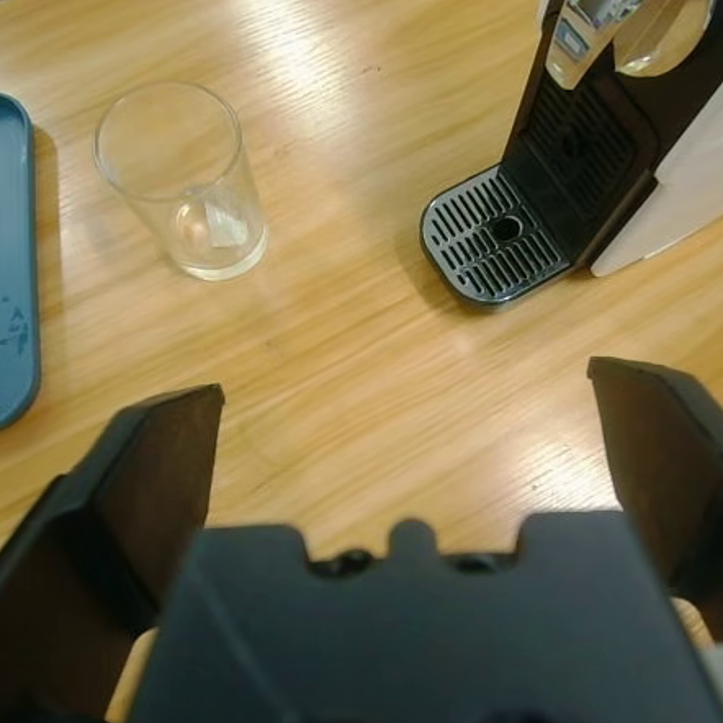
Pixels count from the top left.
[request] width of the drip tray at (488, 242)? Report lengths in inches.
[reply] 2.8 in
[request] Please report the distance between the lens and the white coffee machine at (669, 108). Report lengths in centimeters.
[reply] 19.3 cm
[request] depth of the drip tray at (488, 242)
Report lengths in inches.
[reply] 12.0 in
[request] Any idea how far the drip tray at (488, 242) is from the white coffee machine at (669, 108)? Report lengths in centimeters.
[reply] 12.3 cm
